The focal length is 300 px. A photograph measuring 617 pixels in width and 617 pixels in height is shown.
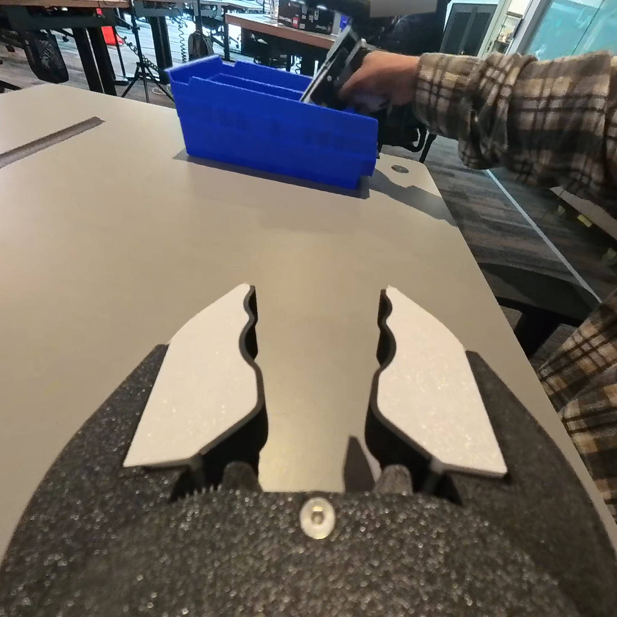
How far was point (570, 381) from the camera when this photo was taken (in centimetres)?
34.0

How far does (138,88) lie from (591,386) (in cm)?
411.8

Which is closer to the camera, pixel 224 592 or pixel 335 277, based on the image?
pixel 224 592

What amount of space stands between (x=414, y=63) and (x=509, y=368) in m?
0.401

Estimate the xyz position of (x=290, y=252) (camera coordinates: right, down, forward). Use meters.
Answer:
(-0.018, -0.060, 0.332)

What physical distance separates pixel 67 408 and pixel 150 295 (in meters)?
0.102

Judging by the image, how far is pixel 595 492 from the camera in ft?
0.618

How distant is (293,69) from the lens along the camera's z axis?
240.1cm

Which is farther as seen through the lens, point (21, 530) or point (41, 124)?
point (41, 124)

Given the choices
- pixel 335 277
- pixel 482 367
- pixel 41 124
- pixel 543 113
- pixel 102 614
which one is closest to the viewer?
pixel 102 614

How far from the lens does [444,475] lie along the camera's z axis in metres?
0.060

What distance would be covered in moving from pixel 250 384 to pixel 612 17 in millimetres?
3603

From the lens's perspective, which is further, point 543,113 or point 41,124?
point 41,124

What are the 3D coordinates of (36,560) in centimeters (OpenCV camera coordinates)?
(-4.2, 3.9, 4.8)

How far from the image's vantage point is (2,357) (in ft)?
0.664

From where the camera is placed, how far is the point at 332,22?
156.0 centimetres

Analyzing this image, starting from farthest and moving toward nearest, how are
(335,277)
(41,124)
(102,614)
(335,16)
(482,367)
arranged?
(335,16), (41,124), (335,277), (482,367), (102,614)

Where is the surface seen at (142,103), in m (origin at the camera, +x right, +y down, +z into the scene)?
(-0.322, -0.400, 0.609)

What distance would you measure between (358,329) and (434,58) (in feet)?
1.237

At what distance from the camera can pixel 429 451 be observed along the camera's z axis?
6.2 centimetres

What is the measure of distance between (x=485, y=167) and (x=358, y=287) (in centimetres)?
29.5

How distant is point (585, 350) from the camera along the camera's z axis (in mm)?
334

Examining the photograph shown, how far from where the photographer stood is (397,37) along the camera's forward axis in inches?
51.41
